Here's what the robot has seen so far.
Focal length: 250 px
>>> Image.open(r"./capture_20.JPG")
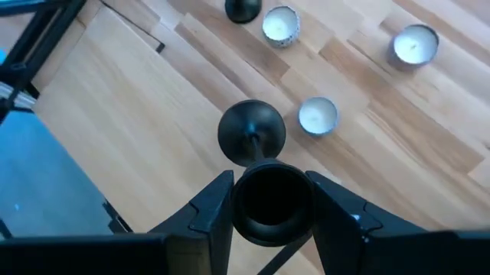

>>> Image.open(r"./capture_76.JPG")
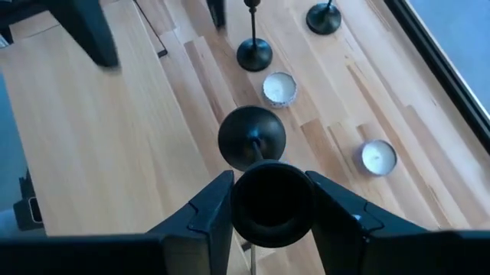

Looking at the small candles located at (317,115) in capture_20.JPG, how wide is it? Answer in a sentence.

I'd estimate 6.0 centimeters.

